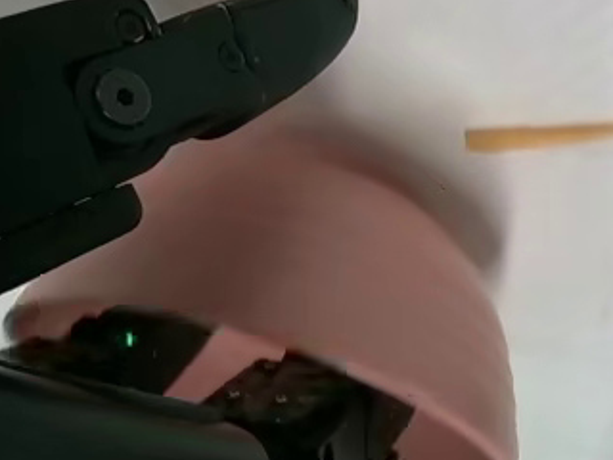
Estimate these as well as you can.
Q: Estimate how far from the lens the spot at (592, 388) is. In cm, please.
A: 25.1 cm
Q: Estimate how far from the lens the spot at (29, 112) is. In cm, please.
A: 8.3 cm
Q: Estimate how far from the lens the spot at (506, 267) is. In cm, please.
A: 20.2 cm
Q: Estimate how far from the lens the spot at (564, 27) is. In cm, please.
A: 13.0 cm
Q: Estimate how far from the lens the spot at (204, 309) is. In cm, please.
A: 12.2 cm
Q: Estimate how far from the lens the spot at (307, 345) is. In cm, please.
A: 12.0 cm
